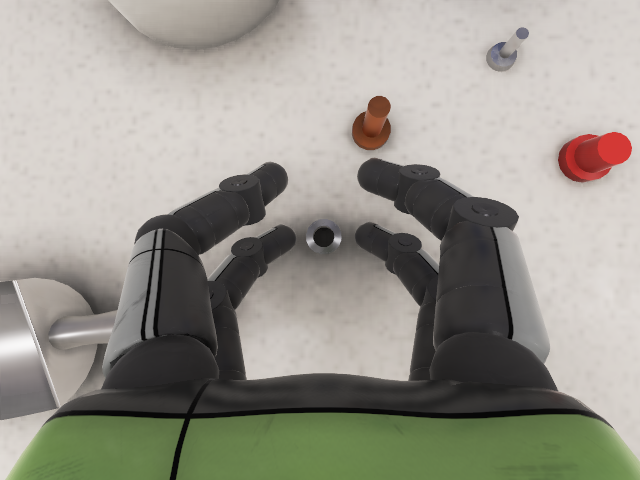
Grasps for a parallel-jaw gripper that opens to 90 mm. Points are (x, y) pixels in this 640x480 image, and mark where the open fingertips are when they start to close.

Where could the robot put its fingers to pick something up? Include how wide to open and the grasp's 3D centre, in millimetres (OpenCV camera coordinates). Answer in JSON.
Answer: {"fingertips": [[344, 120], [398, 137]], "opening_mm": 34, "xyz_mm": [31, -68, 153]}

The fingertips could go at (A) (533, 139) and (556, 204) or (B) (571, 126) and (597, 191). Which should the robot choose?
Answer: B

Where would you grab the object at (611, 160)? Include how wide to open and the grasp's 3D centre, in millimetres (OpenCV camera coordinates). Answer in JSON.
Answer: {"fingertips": [[568, 121], [601, 197]], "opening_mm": 49, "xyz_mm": [158, -49, 150]}

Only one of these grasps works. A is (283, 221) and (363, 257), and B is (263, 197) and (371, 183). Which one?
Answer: A

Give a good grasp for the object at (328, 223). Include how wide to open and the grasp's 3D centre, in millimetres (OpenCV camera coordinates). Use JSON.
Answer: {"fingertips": [[292, 251], [354, 223]], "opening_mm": 42, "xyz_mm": [2, -1, 153]}

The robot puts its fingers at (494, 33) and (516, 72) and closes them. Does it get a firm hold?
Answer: Yes

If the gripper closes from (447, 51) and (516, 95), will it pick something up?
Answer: No

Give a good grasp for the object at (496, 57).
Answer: [[485, 38], [522, 67]]

